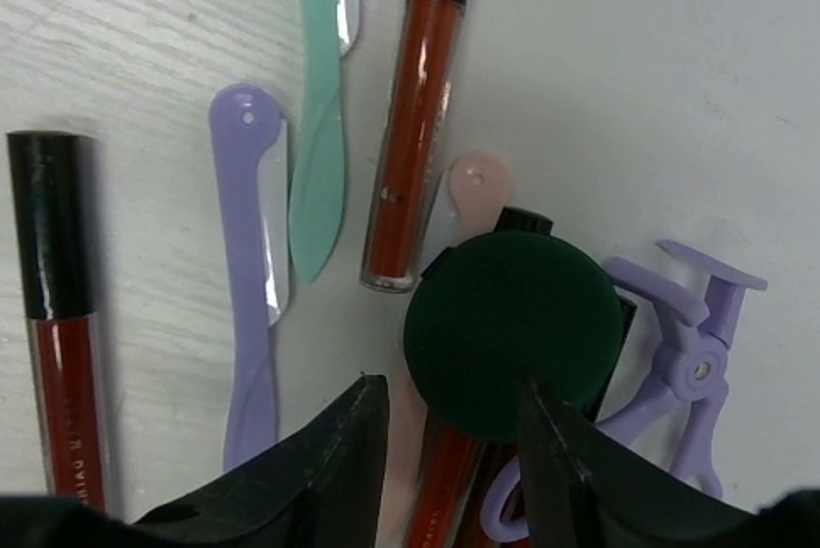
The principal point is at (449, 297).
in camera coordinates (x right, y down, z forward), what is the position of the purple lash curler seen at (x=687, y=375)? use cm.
(6.1, 2.0, 17.0)
